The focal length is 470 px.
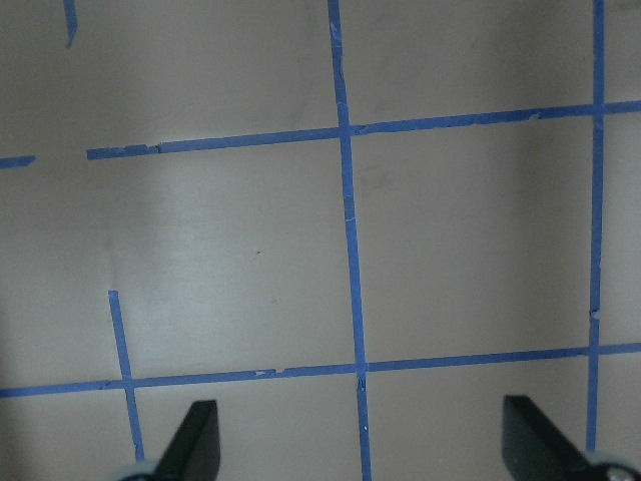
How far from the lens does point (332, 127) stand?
1.458 feet

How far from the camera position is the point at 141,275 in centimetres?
47.7

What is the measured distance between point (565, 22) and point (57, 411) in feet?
2.125

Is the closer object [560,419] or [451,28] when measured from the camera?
[451,28]

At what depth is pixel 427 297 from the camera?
47.9 centimetres

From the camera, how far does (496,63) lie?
0.430 m

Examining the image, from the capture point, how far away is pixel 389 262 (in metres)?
0.472

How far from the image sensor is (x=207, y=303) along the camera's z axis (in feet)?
1.583

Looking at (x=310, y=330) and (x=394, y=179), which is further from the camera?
(x=310, y=330)

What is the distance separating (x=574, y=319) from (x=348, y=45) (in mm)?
358

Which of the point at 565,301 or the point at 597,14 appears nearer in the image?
the point at 597,14

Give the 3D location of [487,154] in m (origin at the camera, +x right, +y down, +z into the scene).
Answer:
(0.160, -0.084, 0.448)

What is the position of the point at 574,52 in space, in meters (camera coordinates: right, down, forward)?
(0.233, -0.175, 0.427)

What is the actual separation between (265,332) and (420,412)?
0.190 meters

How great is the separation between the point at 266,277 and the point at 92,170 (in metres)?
0.200

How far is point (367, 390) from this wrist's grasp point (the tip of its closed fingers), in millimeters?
358

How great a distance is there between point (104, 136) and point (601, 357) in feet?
1.824

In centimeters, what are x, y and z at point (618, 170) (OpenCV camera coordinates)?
(28.8, -6.9, 45.0)

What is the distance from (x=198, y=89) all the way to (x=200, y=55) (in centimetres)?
3.1

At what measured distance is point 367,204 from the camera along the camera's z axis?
18.09 inches

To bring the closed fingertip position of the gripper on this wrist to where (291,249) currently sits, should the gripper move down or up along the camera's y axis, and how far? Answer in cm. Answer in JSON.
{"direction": "up", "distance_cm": 5.1}

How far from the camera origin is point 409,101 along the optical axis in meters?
0.439

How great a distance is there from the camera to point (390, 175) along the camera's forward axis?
0.453m

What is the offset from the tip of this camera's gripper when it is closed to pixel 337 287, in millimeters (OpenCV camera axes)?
(4, -11, 317)

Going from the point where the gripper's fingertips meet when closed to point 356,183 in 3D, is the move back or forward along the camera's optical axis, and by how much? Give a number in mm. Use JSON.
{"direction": "forward", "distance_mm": 295}
